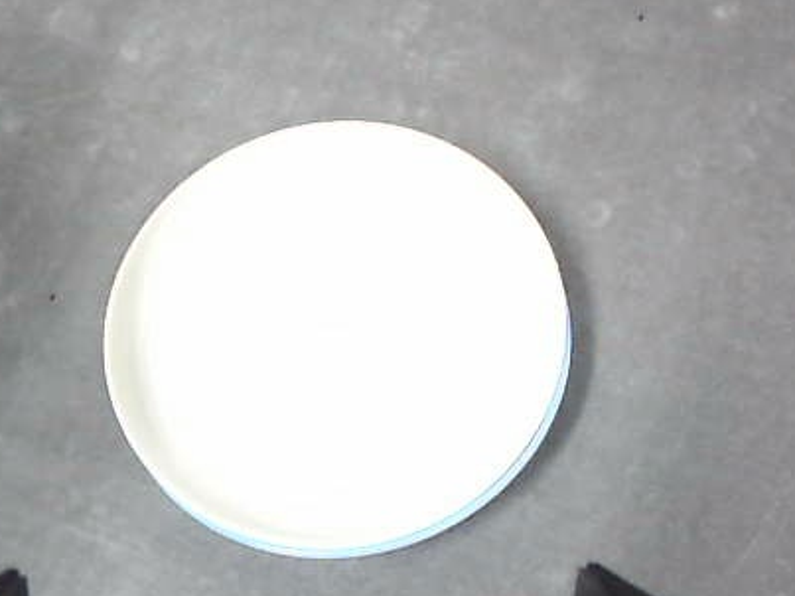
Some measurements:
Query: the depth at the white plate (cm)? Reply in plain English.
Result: Close to 41.6 cm.
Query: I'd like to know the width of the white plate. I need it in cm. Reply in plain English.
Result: Close to 20.2 cm.
